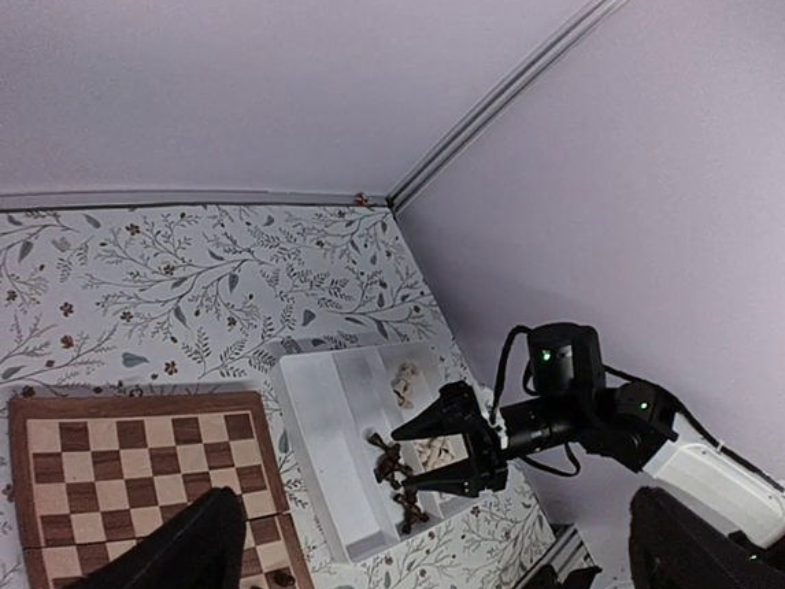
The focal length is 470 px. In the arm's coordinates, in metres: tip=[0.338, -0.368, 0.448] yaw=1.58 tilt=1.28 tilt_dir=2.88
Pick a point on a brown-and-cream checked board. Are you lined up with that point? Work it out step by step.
Brown-and-cream checked board: pixel (104, 467)
Where the gripper would land if it went straight down: (141, 560)
Gap right in the image ≈ -0.059 m
Gap up in the image ≈ 0.076 m
Image right, in the arm's axes = (cos(yaw), sin(yaw)) = (cos(1.58), sin(1.58)) = (-0.009, 1.000)
Image up, in the arm's axes = (-sin(yaw), cos(yaw)) = (-1.000, -0.009)
Move = gap right × image right + gap up × image up = -0.059 × (-0.009, 1.000) + 0.076 × (-1.000, -0.009) = (-0.075, -0.060) m
Goal = tip + move = (0.338, -0.368) + (-0.075, -0.060) = (0.263, -0.428) m
Distance to move = √((-0.075)² + (-0.060)²) = 0.096 m
Lined up (within 0.02 m)? 0.096 ≥ 0.02, so no
